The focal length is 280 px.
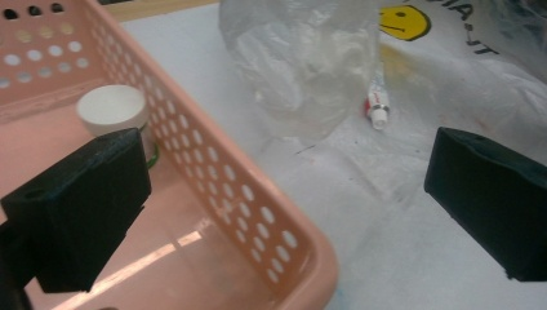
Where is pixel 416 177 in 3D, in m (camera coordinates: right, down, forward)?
(0.124, 0.019, 0.244)

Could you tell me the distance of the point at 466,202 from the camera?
7.4 centimetres

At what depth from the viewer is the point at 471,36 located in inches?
11.70

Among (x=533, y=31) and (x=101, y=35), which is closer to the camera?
(x=101, y=35)

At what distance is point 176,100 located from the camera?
0.157 metres

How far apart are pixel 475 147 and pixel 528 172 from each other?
0.041 feet

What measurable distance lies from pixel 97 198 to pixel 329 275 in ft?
0.263

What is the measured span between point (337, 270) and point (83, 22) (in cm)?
27.4

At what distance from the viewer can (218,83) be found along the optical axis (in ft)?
0.975

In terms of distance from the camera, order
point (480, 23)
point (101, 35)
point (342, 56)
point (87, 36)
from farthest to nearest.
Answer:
point (480, 23) > point (87, 36) > point (101, 35) > point (342, 56)

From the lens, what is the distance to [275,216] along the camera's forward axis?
126 millimetres

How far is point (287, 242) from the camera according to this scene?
0.127 m

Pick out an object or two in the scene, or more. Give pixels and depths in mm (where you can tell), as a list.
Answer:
- small white tube (377,107): 283 mm
- pink perforated basket (226,180): 150 mm
- crumpled clear plastic bag (303,58)
- white-capped bottle (112,110): 178 mm

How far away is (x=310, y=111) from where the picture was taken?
0.538 feet

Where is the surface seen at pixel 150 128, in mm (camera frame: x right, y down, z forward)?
(-99, -22, 225)

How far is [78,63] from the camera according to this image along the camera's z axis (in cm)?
25.3

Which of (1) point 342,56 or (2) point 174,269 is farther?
(2) point 174,269

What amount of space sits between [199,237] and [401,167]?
18.0 cm
